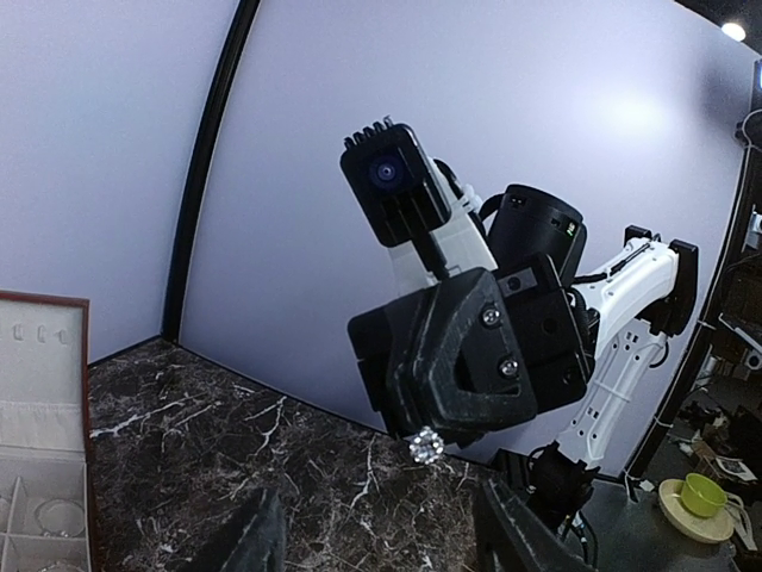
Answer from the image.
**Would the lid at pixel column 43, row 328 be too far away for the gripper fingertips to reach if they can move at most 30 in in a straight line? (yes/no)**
no

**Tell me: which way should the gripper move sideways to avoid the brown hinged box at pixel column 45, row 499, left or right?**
right

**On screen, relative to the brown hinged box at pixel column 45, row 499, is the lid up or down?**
up

